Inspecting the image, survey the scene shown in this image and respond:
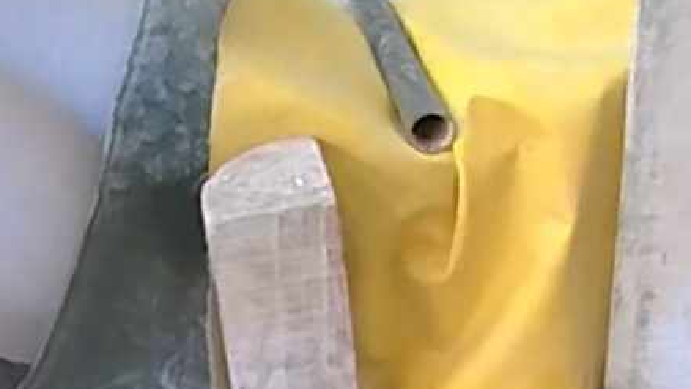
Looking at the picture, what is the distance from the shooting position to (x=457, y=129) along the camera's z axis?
22.62 inches

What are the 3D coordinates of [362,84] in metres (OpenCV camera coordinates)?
(0.010, -0.064, 0.598)

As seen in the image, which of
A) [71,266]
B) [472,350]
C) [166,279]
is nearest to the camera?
[71,266]

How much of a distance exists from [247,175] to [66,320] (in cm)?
11.2

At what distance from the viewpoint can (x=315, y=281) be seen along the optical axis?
1.694ft

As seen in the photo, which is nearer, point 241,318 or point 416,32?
point 241,318

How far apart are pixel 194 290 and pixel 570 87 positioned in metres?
0.240

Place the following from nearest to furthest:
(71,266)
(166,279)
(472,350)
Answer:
(71,266), (166,279), (472,350)

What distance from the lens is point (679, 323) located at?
25.48 inches

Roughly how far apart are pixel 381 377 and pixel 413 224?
0.427 feet

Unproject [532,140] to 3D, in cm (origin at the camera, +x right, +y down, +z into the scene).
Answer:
(10.6, -3.0, 58.2)

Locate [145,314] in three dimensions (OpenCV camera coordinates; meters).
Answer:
(-0.103, 0.062, 0.537)

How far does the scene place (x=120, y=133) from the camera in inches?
19.78

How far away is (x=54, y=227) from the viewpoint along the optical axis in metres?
0.484

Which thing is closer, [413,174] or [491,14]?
[413,174]

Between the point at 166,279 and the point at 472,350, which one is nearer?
the point at 166,279

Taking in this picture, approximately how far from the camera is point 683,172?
591 millimetres

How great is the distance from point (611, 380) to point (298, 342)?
24.1cm

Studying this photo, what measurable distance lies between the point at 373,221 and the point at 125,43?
17.2 cm

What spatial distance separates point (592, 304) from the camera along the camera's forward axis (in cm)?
63.8

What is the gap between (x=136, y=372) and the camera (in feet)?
1.792

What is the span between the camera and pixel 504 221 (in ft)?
1.977

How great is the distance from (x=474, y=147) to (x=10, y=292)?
0.256 m
